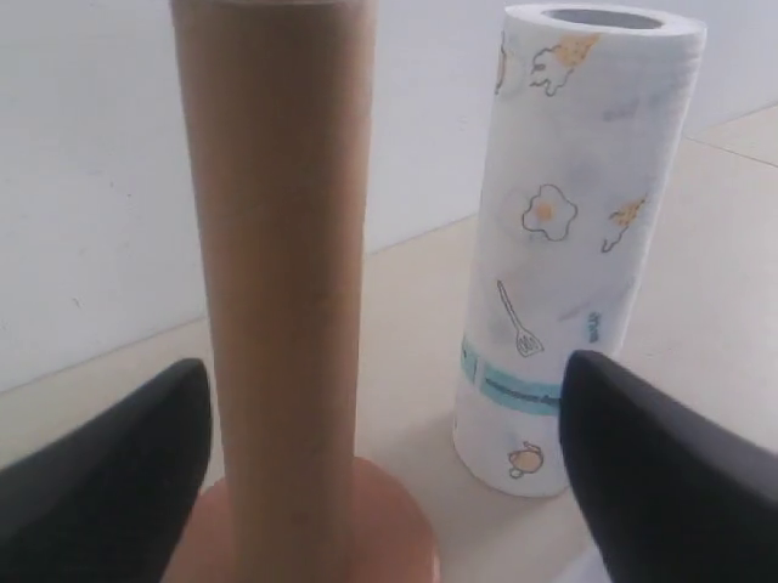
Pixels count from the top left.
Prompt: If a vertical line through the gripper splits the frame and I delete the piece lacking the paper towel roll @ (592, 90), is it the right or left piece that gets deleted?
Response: left

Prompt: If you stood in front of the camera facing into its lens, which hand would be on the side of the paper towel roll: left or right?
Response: left

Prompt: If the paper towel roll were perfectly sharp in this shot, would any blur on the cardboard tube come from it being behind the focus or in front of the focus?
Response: in front of the focus

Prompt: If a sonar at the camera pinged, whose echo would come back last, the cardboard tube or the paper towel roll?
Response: the paper towel roll

